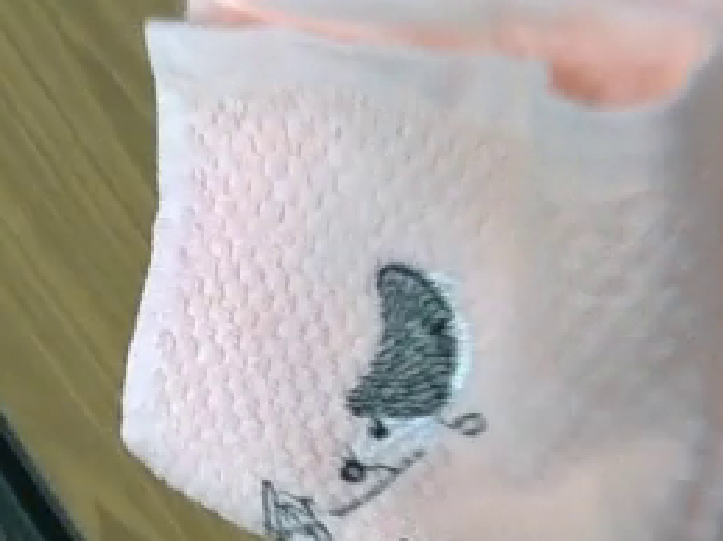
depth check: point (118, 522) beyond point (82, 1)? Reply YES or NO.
YES
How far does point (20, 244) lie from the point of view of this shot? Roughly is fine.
12 inches
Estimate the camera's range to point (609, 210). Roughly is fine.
7 inches
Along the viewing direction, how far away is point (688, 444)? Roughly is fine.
8 inches
